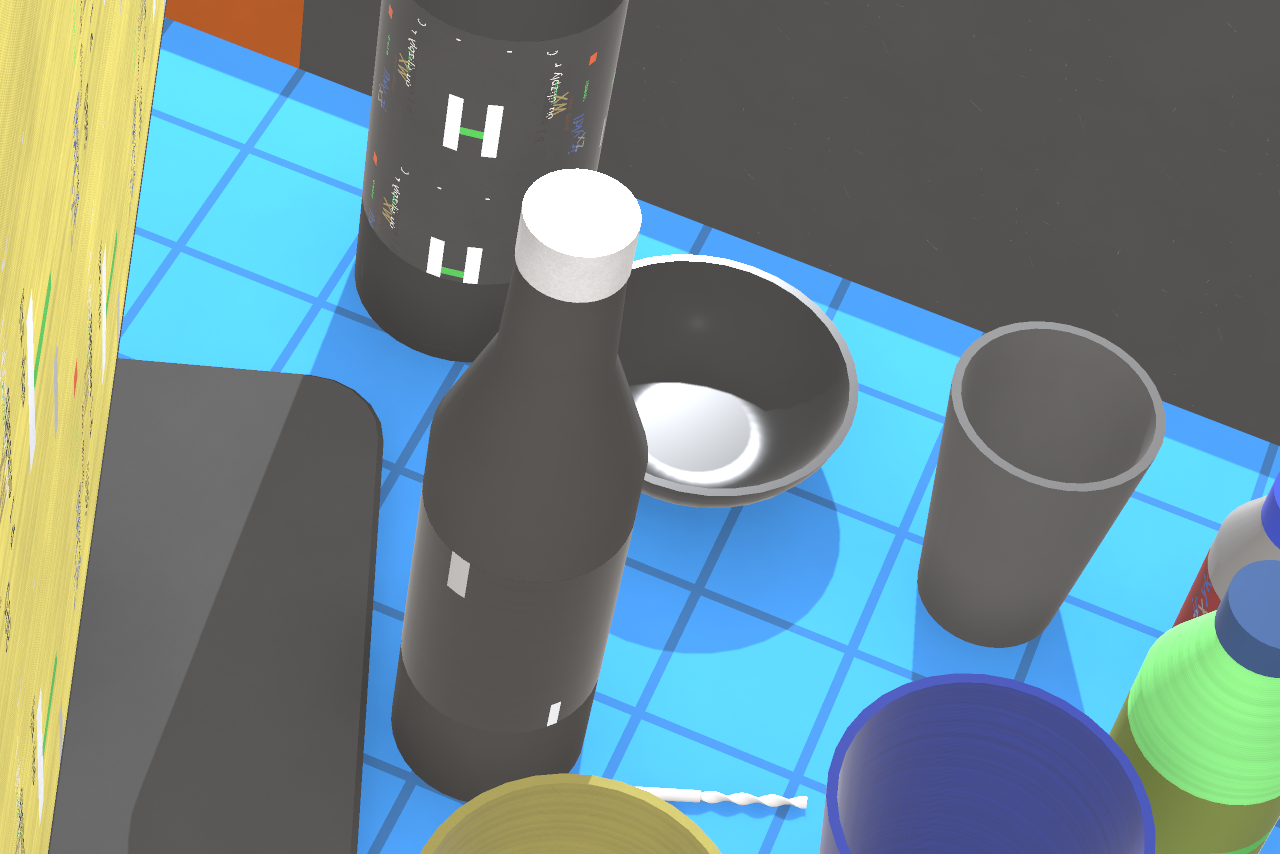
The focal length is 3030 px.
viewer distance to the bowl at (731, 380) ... 1028 mm
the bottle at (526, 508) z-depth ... 804 mm
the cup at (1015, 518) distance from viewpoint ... 914 mm
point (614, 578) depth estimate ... 849 mm
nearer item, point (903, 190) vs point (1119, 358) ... Point (1119, 358)
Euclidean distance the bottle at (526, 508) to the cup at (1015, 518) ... 181 mm
